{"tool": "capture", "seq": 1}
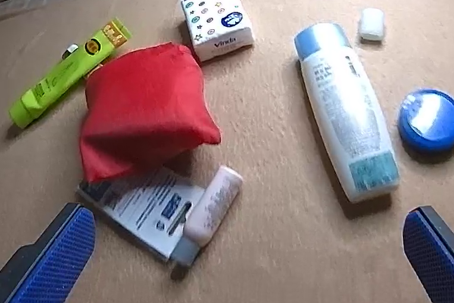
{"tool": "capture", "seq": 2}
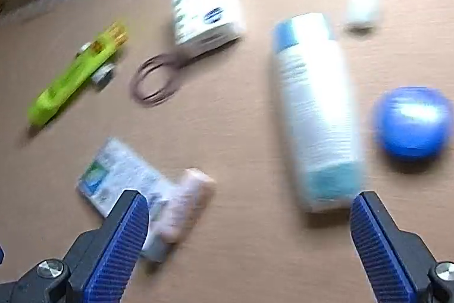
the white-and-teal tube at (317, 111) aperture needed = 4.9 cm.
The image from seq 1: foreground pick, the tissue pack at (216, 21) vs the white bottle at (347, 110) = The white bottle.
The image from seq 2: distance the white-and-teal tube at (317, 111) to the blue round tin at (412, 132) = 6.3 cm.
